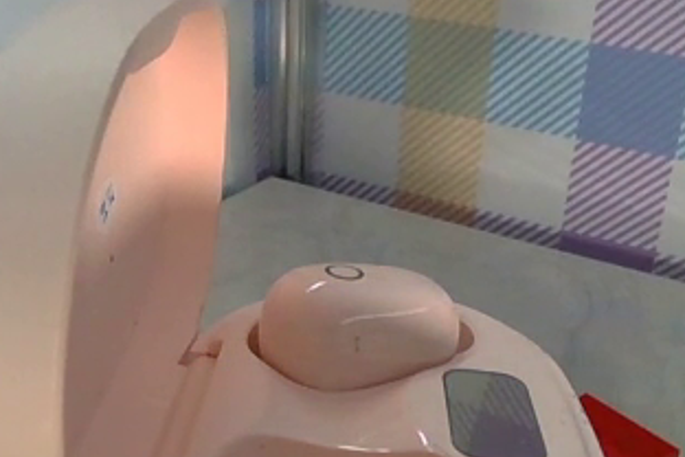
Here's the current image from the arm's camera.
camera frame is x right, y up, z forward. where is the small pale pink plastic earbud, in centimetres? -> (-0.4, -1.0, 9.0)
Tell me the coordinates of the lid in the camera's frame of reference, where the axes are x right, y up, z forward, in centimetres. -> (-2.5, -0.8, 6.2)
